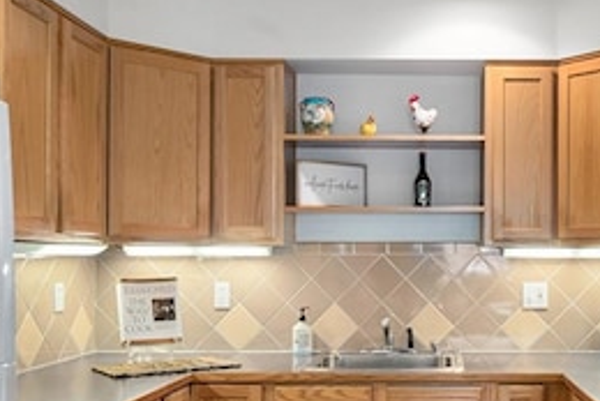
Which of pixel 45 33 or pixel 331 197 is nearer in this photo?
pixel 45 33

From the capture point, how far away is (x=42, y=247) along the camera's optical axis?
3.23m

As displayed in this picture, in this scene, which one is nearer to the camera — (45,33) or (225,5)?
(45,33)

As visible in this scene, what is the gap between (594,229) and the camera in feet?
10.4

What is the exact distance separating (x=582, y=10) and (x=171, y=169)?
180 centimetres

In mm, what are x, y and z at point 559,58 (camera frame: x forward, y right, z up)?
(3422, 1094, 604)

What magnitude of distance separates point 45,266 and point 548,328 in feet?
6.83

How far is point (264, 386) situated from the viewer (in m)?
3.24

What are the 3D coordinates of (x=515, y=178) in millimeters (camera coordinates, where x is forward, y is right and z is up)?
(3415, 905, 95)

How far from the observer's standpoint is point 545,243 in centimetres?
338

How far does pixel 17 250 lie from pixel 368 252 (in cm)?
144

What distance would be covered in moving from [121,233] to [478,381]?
1.51 meters

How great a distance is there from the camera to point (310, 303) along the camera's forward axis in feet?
12.4

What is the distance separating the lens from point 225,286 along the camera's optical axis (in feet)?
12.6

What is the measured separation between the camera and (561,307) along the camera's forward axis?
11.8 feet

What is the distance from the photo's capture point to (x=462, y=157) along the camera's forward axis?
3.77 m

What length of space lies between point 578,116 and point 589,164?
212 mm

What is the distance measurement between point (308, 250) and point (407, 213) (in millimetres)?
499

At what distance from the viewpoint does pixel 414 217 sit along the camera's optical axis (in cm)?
379

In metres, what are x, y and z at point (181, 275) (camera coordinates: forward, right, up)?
(3.88, -0.51, -0.34)

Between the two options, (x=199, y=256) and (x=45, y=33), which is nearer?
(x=45, y=33)
